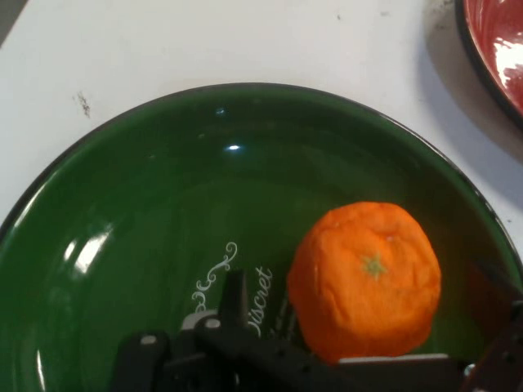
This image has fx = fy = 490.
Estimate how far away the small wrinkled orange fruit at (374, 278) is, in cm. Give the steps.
Physical size ≈ 6.3 cm
Opposite edges: (287, 288), (441, 272)
Apparent size = √((441 − 287)² + (288 − 272)²) = 155 px
Distance = focal length × physical size / apparent size = 490 × 6.3 / 155 = 19.9 cm
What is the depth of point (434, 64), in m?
0.30
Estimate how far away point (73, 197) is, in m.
0.22
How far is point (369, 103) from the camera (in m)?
0.28
